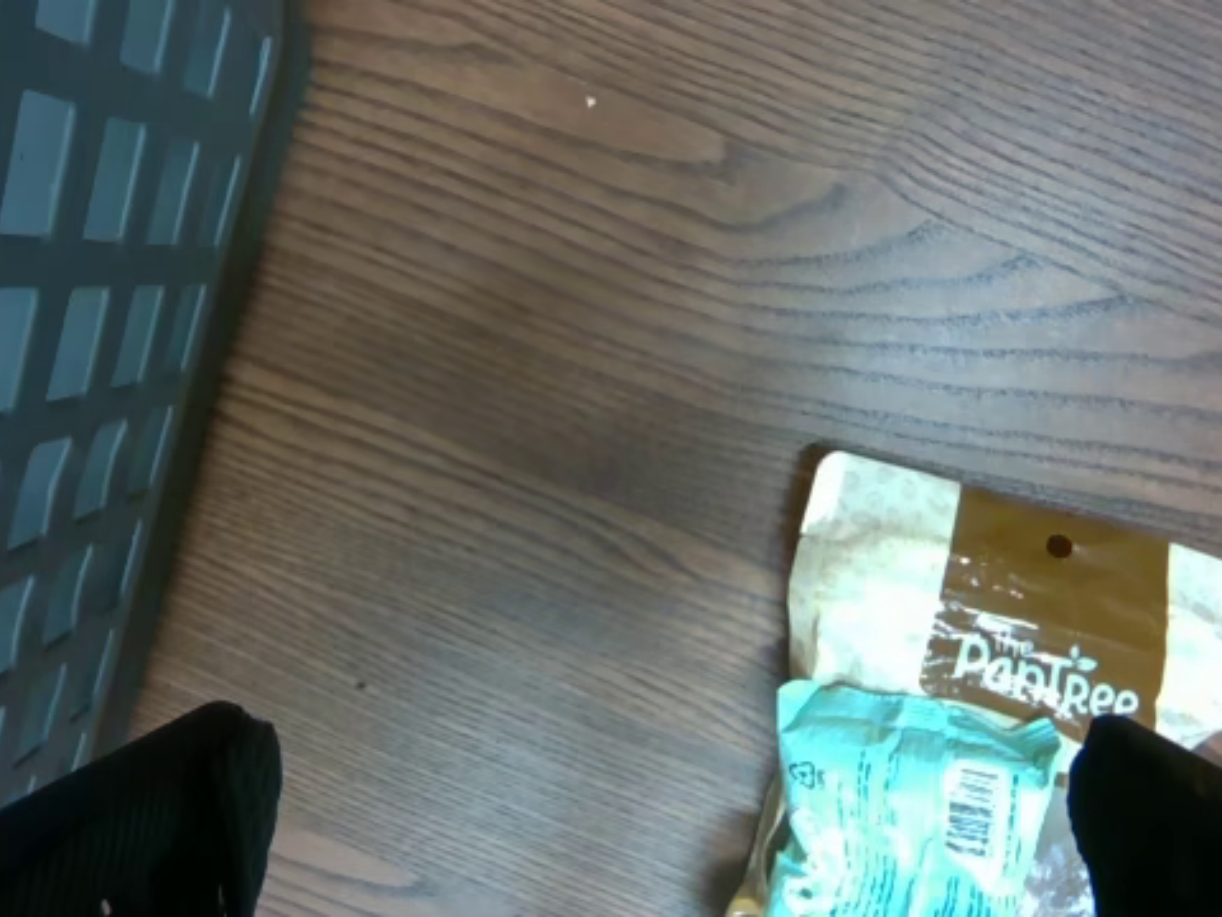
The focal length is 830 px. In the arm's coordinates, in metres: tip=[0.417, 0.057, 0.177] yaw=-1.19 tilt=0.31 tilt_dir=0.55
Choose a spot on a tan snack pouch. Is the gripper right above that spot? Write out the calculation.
Tan snack pouch: at (983, 599)
Going straight down, the gripper lands at: (689, 479)
Error right in the picture ~ 0.088 m
Error up in the picture ~ -0.029 m
Picture right, in the arm's axes = (cos(yaw), sin(yaw)) = (cos(-1.19), sin(-1.19)) = (0.372, -0.928)
Picture up, in the arm's axes = (-sin(yaw), cos(yaw)) = (0.928, 0.372)
Move = error right * picture right + error up * picture up = 0.088 * (0.372, -0.928) + (-0.029) * (0.928, 0.372) = (0.006, -0.092) m
Target = tip + move = (0.417, 0.057) + (0.006, -0.092) = (0.423, -0.035) m
Distance to move = sqrt(0.006**2 + (-0.092)**2) = 0.092 m
Lined up (within 0.02 m)? 0.092 >= 0.02, so no
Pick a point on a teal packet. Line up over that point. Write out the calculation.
Teal packet: at (917, 785)
Going straight down, the gripper lands at: (689, 479)
Error right in the picture ~ 0.067 m
Error up in the picture ~ -0.080 m
Picture right, in the arm's axes = (cos(yaw), sin(yaw)) = (cos(-1.19), sin(-1.19)) = (0.372, -0.928)
Picture up, in the arm's axes = (-sin(yaw), cos(yaw)) = (0.928, 0.372)
Move = error right * picture right + error up * picture up = 0.067 * (0.372, -0.928) + (-0.080) * (0.928, 0.372) = (-0.049, -0.092) m
Target = tip + move = (0.417, 0.057) + (-0.049, -0.092) = (0.368, -0.035) m
Distance to move = sqrt((-0.049)**2 + (-0.092)**2) = 0.104 m
Already lined up (within 0.02 m)? 0.104 >= 0.02, so no
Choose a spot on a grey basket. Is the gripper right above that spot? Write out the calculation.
Grey basket: at (57, 141)
Going straight down, the gripper lands at: (689, 479)
Error right in the picture ~ -0.115 m
Error up in the picture ~ 0.082 m
Picture right, in the arm's axes = (cos(yaw), sin(yaw)) = (cos(-1.19), sin(-1.19)) = (0.372, -0.928)
Picture up, in the arm's axes = (-sin(yaw), cos(yaw)) = (0.928, 0.372)
Move = error right * picture right + error up * picture up = -0.115 * (0.372, -0.928) + 0.082 * (0.928, 0.372) = (0.033, 0.137) m
Target = tip + move = (0.417, 0.057) + (0.033, 0.137) = (0.450, 0.194) m
Distance to move = sqrt(0.033**2 + 0.137**2) = 0.141 m
Lined up (within 0.02 m)? 0.141 >= 0.02, so no
